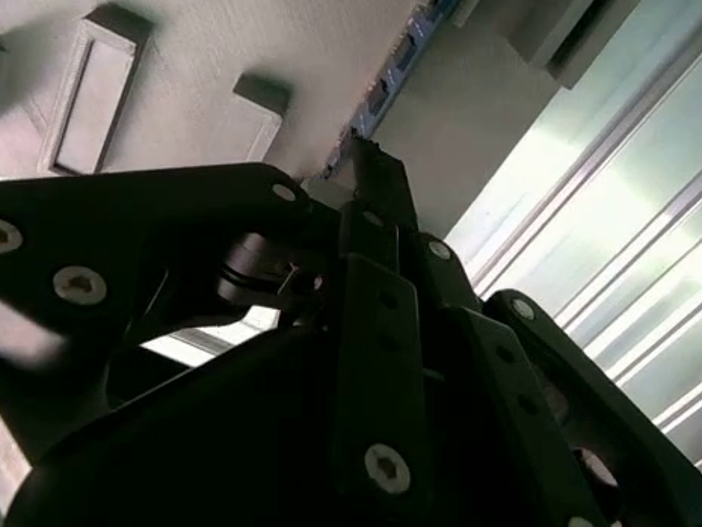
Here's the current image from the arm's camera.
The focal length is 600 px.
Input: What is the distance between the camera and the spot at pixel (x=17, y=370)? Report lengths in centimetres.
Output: 7.2 cm
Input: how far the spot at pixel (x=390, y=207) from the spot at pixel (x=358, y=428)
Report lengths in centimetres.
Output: 7.4 cm
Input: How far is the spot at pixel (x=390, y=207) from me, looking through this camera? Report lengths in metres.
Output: 0.138 m
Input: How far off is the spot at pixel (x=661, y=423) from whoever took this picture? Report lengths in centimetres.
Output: 28.7 cm
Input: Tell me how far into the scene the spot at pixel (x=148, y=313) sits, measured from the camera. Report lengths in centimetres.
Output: 10.1 cm
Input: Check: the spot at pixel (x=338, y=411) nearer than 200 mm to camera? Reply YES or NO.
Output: YES
